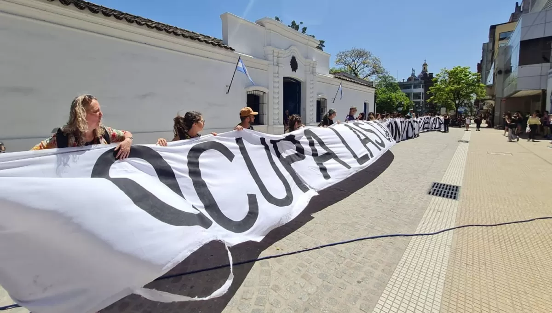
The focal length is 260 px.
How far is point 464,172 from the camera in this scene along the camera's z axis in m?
7.14

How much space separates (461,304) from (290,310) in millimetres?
1523

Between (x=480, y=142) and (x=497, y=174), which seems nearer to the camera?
(x=497, y=174)

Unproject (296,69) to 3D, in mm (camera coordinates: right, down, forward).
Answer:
(1035, -4385, 12914)

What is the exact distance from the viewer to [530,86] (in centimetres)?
2038

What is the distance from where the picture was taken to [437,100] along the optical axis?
3988cm

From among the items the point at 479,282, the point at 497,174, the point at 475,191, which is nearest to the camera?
the point at 479,282

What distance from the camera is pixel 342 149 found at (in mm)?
5758

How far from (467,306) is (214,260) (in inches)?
100

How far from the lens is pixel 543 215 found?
13.7 ft

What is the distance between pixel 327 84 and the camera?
51.5ft

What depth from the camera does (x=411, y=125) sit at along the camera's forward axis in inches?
640

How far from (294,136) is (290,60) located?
8.73 m

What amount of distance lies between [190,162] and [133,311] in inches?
61.5

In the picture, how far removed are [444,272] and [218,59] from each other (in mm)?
8785

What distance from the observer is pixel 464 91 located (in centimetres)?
3656

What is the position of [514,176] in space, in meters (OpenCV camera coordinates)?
(6.19, 0.53, 6.63)

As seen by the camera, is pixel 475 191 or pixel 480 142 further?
pixel 480 142

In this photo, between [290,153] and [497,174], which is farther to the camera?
[497,174]

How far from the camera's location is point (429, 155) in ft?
32.5

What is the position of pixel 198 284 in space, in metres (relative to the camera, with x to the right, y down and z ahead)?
(-0.78, 1.31, 2.60)

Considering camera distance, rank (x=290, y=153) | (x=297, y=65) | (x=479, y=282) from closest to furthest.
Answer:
(x=479, y=282) → (x=290, y=153) → (x=297, y=65)

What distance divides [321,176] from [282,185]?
43.7 inches
